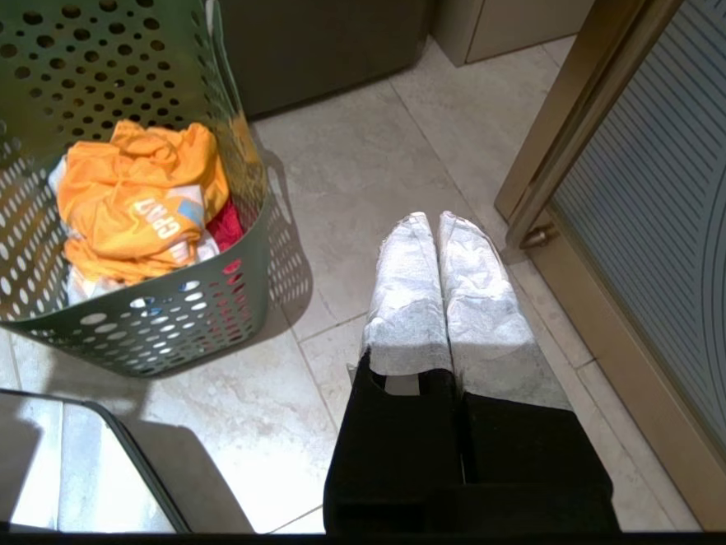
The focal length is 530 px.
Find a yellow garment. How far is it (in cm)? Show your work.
Pixel: (145, 181)
Endpoints: (57, 198), (222, 206)
Apparent size = √((222 − 57)² + (206 − 198)²) = 165 px
Real size ≈ 20.7 cm
Depth = focal length × real size ÷ apparent size = 530 × 20.7 ÷ 165 = 66.5 cm
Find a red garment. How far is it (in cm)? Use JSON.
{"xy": [225, 229], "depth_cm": 73.0}
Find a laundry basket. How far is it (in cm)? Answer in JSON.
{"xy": [64, 53], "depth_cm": 62.1}
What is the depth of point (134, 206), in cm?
65.1
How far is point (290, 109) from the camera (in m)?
0.90
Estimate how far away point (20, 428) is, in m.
0.42
